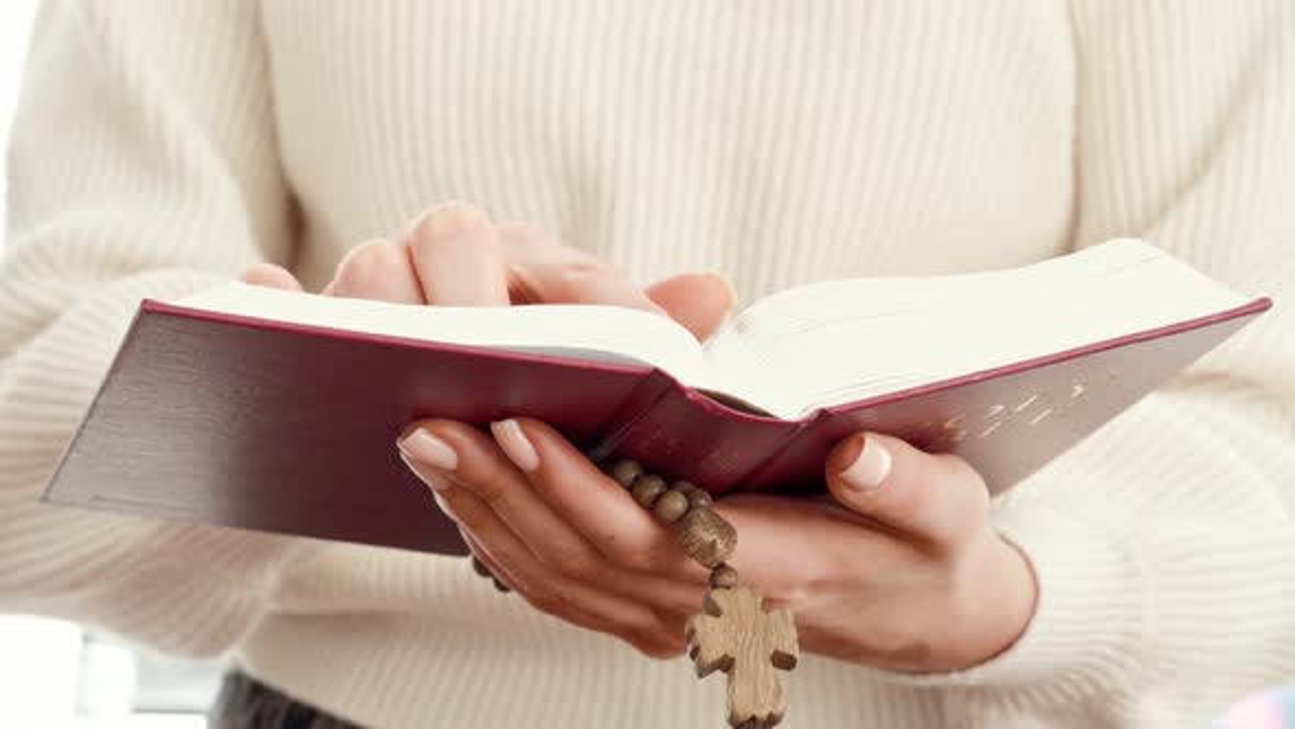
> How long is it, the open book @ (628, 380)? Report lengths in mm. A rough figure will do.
275 mm.
